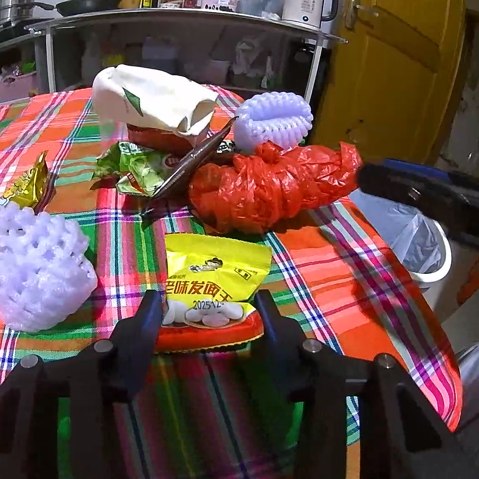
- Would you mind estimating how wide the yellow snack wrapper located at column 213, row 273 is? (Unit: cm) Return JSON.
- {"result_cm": 4.0}
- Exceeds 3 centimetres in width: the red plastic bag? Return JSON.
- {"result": true}
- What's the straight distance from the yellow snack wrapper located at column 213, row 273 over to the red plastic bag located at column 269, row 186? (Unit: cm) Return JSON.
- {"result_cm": 6.4}
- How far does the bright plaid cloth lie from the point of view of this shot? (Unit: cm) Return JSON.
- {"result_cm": 8.5}
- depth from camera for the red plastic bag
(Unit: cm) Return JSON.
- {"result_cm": 14.4}
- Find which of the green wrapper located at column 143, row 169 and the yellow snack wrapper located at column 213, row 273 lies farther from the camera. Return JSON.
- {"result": "green wrapper"}
